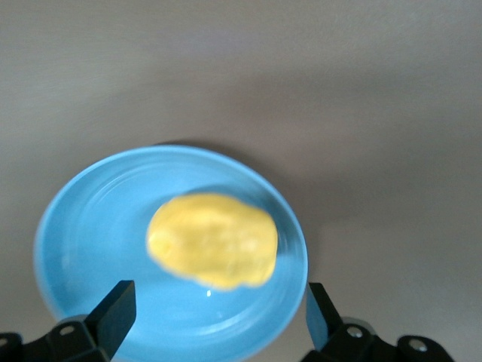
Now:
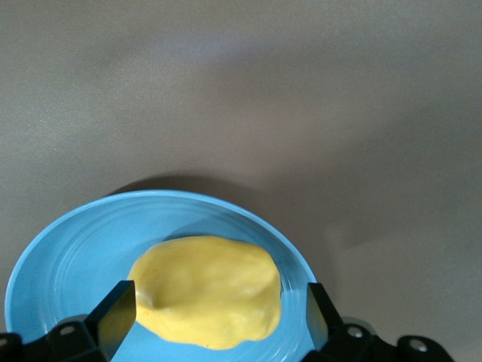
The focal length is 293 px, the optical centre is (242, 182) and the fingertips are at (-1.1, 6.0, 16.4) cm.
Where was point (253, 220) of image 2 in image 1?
[263, 187]
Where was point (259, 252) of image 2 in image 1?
[264, 215]
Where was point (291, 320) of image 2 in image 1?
[282, 276]
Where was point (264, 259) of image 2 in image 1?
[268, 220]
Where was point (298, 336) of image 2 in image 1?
[285, 288]
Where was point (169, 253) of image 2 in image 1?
[190, 203]
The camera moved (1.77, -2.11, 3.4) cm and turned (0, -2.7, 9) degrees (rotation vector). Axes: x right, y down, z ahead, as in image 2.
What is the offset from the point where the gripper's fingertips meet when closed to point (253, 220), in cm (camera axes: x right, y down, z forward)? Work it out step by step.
Same point in image 1: (263, 187)
Lens distortion: small
Corrected for the turn = (263, 187) rotated by (0, 2.7, -9) degrees = (277, 183)
Shift in y = 183 - 220 = -37 px
Pixels from centre = 183 - 182 = 1 px
Depth = (focal length * move down - pixels from centre * move ahead) / shift = (293 * (-2.11) - 1 * 3.4) / (-37) = (-618.23 - 3.4) / (-37) = -621.63 / (-37) = 16.8 cm
Right of the camera = (x - centre x) * depth / focal length = (253 - 242) * 16.8 / 293 = 0.6 cm
Down from the camera = (y - centre y) * depth / focal length = (220 - 182) * 16.8 / 293 = 2.2 cm
Offset = (right, down, depth) - fingertips = (0.6, 2.2, 16.8) - (-1.1, 6.0, 16.4) = (1.7, -3.8, 0.4) cm
If I closed now, would that point be between the fingertips? no
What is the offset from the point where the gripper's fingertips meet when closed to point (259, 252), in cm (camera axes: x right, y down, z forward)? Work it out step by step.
Same point in image 1: (264, 215)
Lens distortion: small
Corrected for the turn = (264, 215) rotated by (0, 2.7, -9) degrees = (283, 210)
Shift in y = 210 - 252 = -42 px
Pixels from centre = 210 - 182 = 28 px
Depth = (focal length * move down - pixels from centre * move ahead) / shift = (293 * (-2.11) - 28 * 3.4) / (-42) = (-618.23 - 95.2) / (-42) = -713.43 / (-42) = 17.0 cm
Right of the camera = (x - centre x) * depth / focal length = (259 - 242) * 17.0 / 293 = 1.0 cm
Down from the camera = (y - centre y) * depth / focal length = (252 - 182) * 17.0 / 293 = 4.1 cm
Offset = (right, down, depth) - fingertips = (1.0, 4.1, 17.0) - (-1.1, 6.0, 16.4) = (2.1, -1.9, 0.6) cm
If I closed now, would that point be between the fingertips? maybe
